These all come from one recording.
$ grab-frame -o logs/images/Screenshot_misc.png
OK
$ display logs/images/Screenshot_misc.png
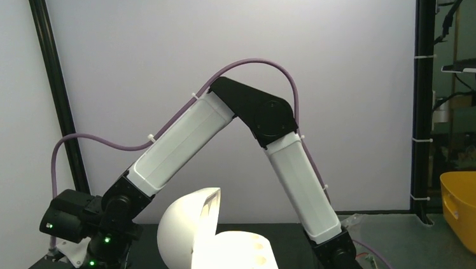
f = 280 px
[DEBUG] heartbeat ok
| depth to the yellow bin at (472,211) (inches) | 21.6 |
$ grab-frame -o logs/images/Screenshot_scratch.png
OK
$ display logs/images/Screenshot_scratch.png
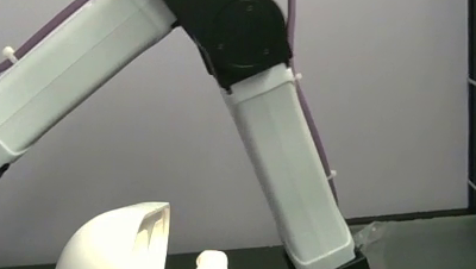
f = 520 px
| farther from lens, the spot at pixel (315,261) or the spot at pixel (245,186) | spot at pixel (245,186) |
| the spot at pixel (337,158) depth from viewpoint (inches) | 31.6 |
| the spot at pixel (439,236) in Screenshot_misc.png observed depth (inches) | 25.3 |
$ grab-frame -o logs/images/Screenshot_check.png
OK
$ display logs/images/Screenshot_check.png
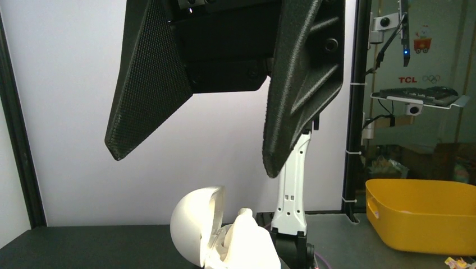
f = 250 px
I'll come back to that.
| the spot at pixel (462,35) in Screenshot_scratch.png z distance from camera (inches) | 29.3 |
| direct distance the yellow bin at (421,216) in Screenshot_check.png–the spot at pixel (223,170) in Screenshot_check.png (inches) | 20.4 |
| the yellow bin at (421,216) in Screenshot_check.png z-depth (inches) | 21.9 |
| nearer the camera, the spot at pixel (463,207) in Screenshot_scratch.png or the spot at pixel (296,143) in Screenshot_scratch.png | spot at pixel (296,143) in Screenshot_scratch.png |
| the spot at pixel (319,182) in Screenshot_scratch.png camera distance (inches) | 17.1 |
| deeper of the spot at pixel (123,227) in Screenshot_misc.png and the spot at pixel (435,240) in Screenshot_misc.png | spot at pixel (435,240) in Screenshot_misc.png |
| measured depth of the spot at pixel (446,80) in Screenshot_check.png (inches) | 94.1 |
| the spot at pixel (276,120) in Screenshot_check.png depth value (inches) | 3.4 |
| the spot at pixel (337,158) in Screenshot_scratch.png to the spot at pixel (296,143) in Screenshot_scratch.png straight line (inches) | 15.7 |
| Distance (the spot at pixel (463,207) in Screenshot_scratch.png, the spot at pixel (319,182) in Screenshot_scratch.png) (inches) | 19.0 |
